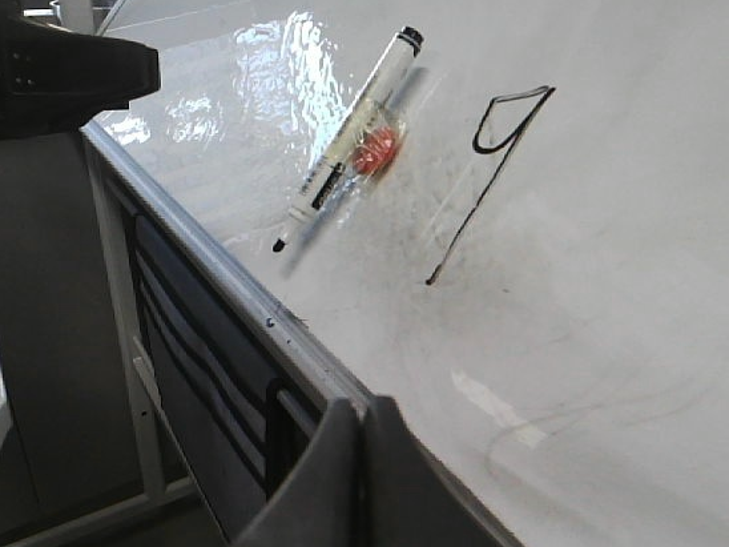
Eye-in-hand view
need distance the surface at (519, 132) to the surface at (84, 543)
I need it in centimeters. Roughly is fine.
~135 centimeters
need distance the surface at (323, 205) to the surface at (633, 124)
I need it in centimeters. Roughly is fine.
~17 centimeters
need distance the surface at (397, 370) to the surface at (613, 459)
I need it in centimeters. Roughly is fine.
~10 centimeters
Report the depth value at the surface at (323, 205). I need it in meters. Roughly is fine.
~0.37 meters
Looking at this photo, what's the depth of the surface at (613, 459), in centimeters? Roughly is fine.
~21 centimeters
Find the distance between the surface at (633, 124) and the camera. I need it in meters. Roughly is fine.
~0.26 meters
